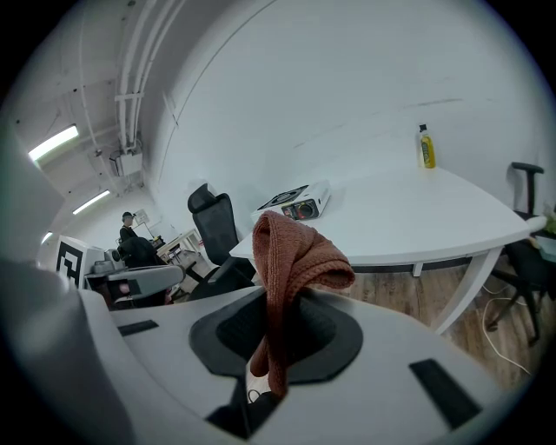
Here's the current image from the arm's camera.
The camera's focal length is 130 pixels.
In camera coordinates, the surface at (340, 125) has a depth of 57.1 centimeters.
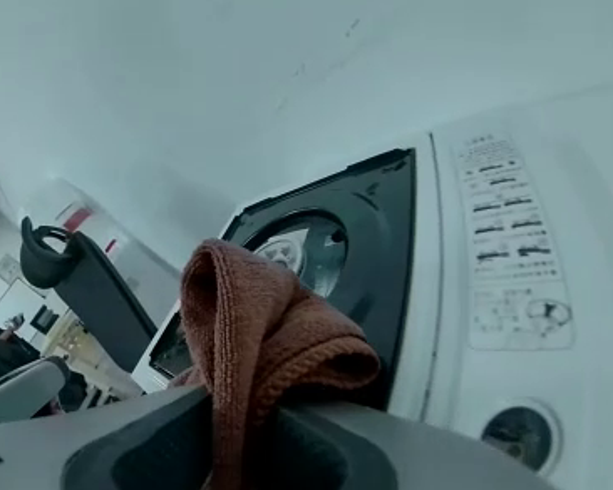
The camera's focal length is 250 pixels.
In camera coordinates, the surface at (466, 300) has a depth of 10.4 centimeters.
